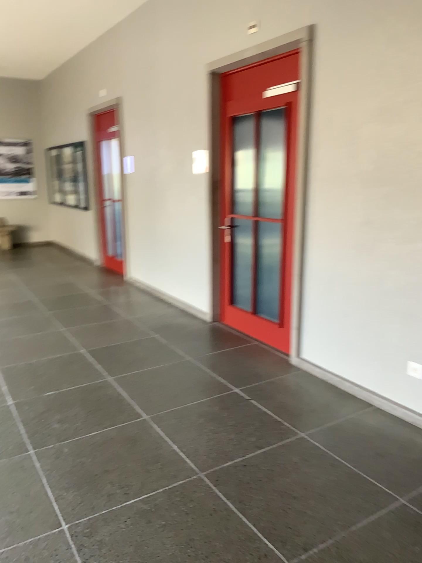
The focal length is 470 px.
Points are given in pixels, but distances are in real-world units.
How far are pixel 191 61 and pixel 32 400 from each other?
3439mm

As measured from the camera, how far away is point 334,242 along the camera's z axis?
328 cm

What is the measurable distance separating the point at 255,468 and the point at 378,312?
1284 millimetres

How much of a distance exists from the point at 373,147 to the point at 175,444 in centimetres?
212

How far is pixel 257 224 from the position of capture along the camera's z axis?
4215 mm

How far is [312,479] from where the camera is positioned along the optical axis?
232 centimetres

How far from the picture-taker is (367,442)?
264cm

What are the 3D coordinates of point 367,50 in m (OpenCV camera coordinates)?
(0.94, -1.39, 2.86)

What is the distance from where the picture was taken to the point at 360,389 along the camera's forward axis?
3195 millimetres

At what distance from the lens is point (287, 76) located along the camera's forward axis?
357 centimetres

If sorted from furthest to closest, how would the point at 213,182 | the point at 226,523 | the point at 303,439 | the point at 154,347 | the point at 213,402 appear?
the point at 213,182 > the point at 154,347 > the point at 213,402 > the point at 303,439 > the point at 226,523

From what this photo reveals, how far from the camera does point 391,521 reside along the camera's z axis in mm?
2049

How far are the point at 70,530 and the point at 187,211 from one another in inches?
137

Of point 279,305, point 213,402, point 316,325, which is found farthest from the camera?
point 279,305

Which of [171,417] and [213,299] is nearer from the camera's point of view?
[171,417]

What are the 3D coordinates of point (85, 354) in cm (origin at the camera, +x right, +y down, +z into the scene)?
(-106, 62, 393)

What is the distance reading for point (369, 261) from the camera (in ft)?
9.92

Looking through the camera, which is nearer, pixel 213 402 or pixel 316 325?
pixel 213 402

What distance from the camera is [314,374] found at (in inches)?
138

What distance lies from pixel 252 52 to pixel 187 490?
3.21 m

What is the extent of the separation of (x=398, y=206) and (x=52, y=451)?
7.93 feet

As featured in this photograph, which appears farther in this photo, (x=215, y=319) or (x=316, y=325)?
(x=215, y=319)

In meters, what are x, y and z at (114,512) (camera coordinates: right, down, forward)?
(-0.44, 1.04, 2.11)
